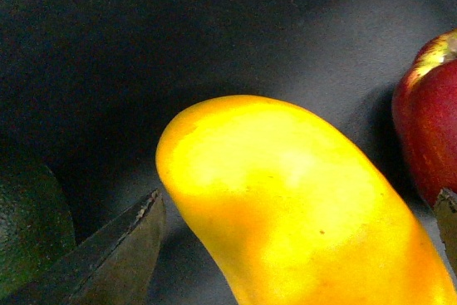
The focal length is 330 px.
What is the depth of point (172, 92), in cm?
15.4
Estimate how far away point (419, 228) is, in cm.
10.2
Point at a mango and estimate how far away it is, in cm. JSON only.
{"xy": [291, 227], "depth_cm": 9.1}
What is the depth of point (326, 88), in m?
0.160
